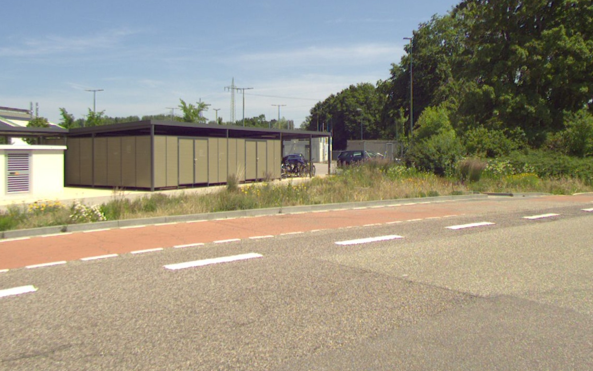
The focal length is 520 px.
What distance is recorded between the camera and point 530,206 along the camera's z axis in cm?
1398

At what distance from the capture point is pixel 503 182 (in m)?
20.7

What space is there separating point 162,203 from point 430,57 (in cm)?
4458

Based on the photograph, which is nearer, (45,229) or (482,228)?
(45,229)

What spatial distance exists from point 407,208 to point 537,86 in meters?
20.6

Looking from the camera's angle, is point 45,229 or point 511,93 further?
point 511,93

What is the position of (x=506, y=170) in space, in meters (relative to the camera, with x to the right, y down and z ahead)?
(8.51, -0.61, 21.42)

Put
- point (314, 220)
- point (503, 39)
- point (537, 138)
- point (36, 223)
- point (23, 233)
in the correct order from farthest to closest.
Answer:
point (503, 39) → point (537, 138) → point (314, 220) → point (36, 223) → point (23, 233)

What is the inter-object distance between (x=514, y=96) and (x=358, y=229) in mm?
20810

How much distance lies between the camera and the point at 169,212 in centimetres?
1132

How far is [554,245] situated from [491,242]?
0.94 metres

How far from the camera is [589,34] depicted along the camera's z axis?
2753 centimetres

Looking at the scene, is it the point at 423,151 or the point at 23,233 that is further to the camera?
the point at 423,151

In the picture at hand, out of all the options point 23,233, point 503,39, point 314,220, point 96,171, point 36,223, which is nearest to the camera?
point 23,233

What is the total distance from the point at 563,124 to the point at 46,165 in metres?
24.7

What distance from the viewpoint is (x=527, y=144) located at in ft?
84.8

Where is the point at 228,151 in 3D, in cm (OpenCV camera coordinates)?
(-335, -160, 2532)

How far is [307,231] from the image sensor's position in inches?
378

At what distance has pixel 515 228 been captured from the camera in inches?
406

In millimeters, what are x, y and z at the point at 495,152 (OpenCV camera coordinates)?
(10018, -1605, 26499)

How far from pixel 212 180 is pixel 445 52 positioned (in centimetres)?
3707

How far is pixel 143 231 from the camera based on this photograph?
9290 millimetres

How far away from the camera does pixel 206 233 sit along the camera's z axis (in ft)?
30.0
